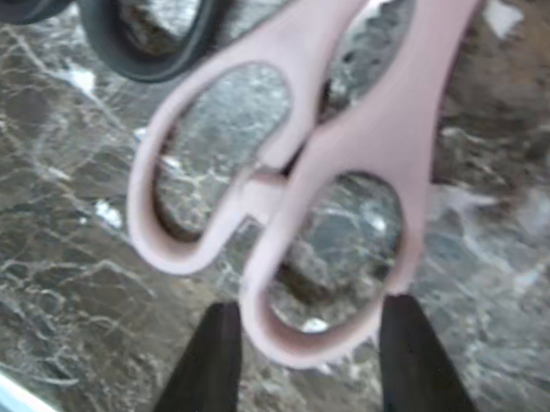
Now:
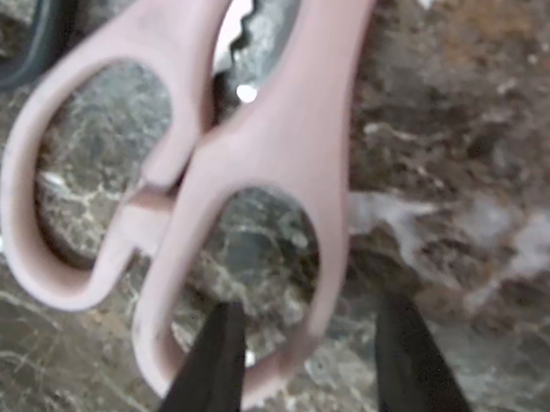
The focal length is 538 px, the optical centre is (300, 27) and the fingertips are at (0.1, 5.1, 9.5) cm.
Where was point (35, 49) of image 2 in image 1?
[188, 51]
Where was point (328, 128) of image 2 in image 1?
[420, 128]
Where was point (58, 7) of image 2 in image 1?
[208, 19]
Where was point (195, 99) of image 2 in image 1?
[312, 99]
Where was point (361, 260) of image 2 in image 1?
[429, 244]
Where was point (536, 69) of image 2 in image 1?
out of view
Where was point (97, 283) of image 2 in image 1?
[204, 251]
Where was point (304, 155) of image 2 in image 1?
[401, 148]
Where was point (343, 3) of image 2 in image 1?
[441, 31]
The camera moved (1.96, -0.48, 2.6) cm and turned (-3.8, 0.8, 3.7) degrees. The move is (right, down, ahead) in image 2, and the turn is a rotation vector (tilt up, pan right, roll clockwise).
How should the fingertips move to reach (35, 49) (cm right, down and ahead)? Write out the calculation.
Same point in image 1: (188, 51)
Lens distortion: small
Without the rotation = (188, 51) rotated by (3.8, -0.8, -3.7) degrees = (181, 23)
Parallax in x = 181 - 35 = 146 px
Pixels from centre = 181 - 300 = -119 px
Depth = (focal length * move right - pixels from centre * move ahead) / parallax = (538 * 1.96 - (-119) * 2.6) / 146 = (1054.48 - (-309.4)) / 146 = 1363.88 / 146 = 9.3 cm
Right of the camera = (x - centre x) * depth / focal length = (35 - 300) * 9.3 / 538 = -4.6 cm
Down from the camera = (y - centre y) * depth / focal length = (49 - 27) * 9.3 / 538 = 0.4 cm
From the fingertips = (right, down, depth) - fingertips = (-4.6, 0.4, 9.3) - (0.1, 5.1, 9.5) = (-4.7, -4.7, -0.2) cm
Between the fingers? no
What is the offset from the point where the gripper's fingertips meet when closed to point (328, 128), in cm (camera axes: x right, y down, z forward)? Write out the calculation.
Same point in image 1: (420, 128)
Lens distortion: small
Without the rotation = (420, 128) rotated by (3.8, -0.8, -3.7) degrees = (416, 84)
Parallax in x = 416 - 328 = 88 px
Pixels from centre = 416 - 300 = 116 px
Depth = (focal length * move right - pixels from centre * move ahead) / parallax = (538 * 1.96 - 116 * 2.6) / 88 = (1054.48 - 301.6) / 88 = 752.88 / 88 = 8.6 cm
Right of the camera = (x - centre x) * depth / focal length = (328 - 300) * 8.6 / 538 = 0.4 cm
Down from the camera = (y - centre y) * depth / focal length = (128 - 27) * 8.6 / 538 = 1.6 cm
From the fingertips = (right, down, depth) - fingertips = (0.4, 1.6, 8.6) - (0.1, 5.1, 9.5) = (0.3, -3.5, -0.9) cm
Between the fingers? no
